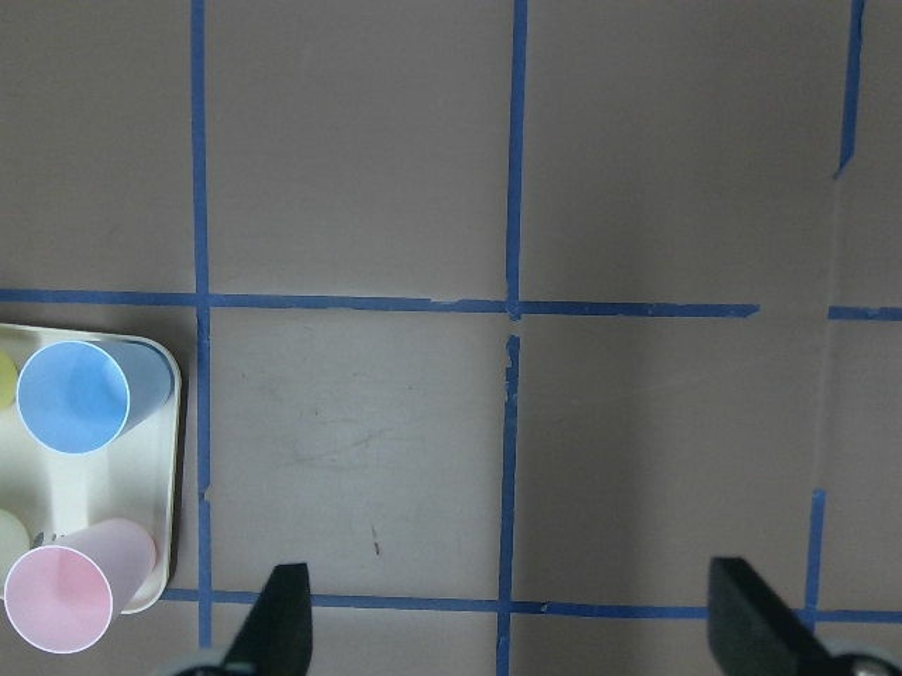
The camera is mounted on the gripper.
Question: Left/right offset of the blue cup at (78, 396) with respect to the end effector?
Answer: Maybe 29.3 centimetres left.

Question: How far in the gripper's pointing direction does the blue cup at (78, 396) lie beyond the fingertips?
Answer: Approximately 31.9 centimetres.

